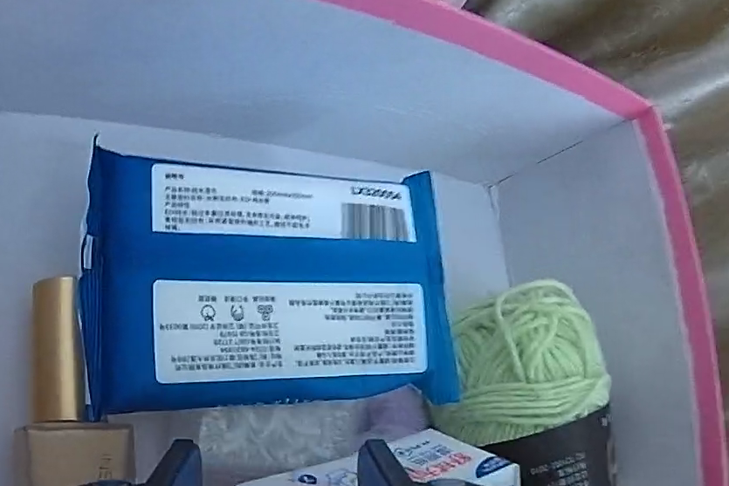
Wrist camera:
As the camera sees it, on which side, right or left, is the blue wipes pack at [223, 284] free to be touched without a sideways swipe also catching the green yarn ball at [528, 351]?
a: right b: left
b: left
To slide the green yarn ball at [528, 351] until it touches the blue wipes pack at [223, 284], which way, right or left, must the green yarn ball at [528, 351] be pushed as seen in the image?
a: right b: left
b: left
